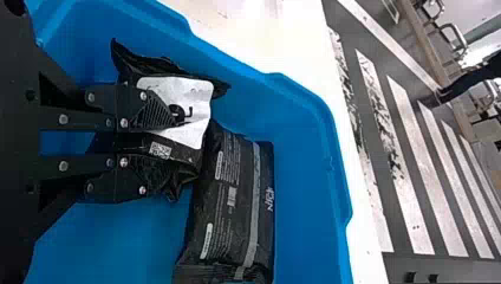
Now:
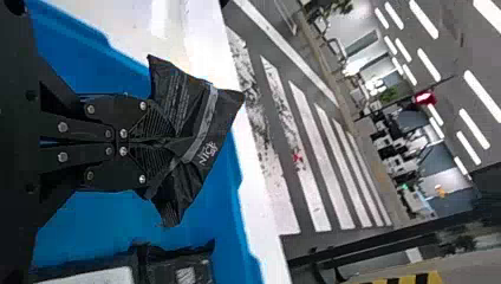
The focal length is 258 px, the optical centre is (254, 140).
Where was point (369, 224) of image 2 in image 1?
[489, 255]
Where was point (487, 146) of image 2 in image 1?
out of view
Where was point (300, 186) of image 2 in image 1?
[396, 196]
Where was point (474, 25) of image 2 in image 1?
out of view
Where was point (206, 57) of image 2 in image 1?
[303, 49]
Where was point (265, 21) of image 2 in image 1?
[362, 11]
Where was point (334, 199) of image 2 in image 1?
[440, 217]
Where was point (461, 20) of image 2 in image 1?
out of view
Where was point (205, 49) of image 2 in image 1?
[302, 39]
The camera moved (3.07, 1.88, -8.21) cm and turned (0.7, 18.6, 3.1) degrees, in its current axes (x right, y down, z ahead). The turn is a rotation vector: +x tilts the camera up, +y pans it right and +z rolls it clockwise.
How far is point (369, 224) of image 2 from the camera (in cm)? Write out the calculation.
Same point in image 1: (489, 255)
Lens distortion: small
Without the rotation = (489, 255) rotated by (-0.7, -18.6, -3.1) degrees = (372, 227)
Shift in x = 372 - 369 = 3 px, too small to triangulate
Depth by eye ~ 392.5 cm
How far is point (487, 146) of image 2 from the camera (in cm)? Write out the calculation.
Same point in image 1: out of view, so can't triangulate
Depth by eye ~ 641.6 cm
